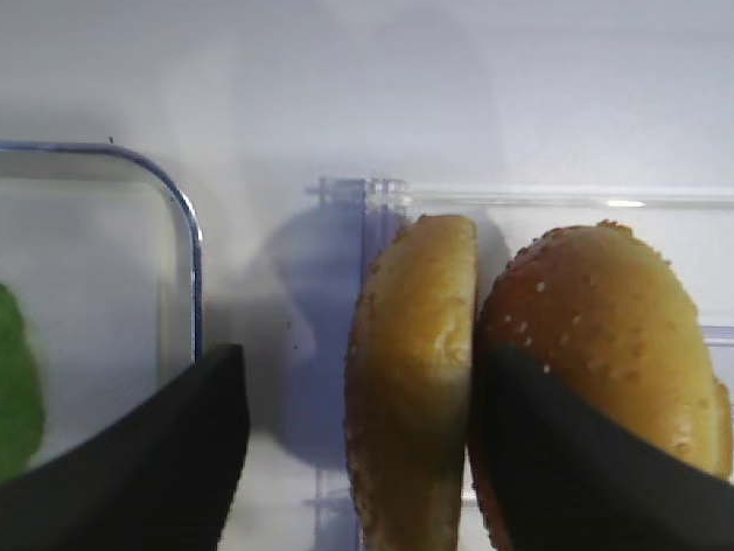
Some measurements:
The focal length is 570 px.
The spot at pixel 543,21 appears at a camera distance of 187 mm.
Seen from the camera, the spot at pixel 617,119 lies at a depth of 191 mm.
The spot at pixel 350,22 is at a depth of 187 mm.
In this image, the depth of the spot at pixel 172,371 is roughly 204 mm.
